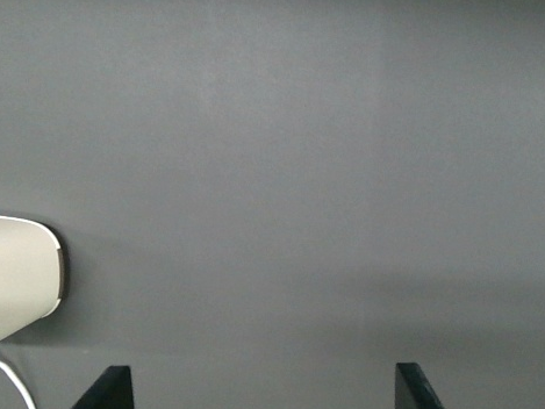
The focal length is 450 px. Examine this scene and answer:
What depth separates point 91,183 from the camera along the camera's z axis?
1.985ft

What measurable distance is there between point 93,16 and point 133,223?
0.264 m

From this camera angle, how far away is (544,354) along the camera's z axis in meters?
0.557

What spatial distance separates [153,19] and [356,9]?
0.248 meters

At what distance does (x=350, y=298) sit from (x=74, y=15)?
500 mm

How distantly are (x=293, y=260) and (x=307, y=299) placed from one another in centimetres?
5.5

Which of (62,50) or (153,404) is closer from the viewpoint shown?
(62,50)

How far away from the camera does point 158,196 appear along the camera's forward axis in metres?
0.596

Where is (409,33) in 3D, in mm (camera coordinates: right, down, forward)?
(164, -204, 537)

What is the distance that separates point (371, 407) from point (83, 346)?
408 millimetres

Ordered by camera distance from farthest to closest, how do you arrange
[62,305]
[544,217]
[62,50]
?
[62,305], [62,50], [544,217]

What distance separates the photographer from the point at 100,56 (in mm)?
585

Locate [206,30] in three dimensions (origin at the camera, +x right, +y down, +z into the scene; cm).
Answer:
(-8.1, -21.3, 56.6)

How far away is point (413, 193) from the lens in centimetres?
55.6

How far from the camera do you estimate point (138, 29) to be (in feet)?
1.889

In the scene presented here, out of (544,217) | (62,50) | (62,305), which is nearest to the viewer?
(544,217)

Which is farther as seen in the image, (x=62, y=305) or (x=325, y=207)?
(x=62, y=305)

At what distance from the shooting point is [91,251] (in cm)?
61.6

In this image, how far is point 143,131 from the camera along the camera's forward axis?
589mm

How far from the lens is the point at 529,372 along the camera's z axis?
56.2cm

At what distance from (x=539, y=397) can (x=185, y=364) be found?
47.7cm

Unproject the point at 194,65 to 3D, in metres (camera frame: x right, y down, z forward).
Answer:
(-0.096, -0.172, 0.572)

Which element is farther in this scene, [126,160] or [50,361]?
[50,361]
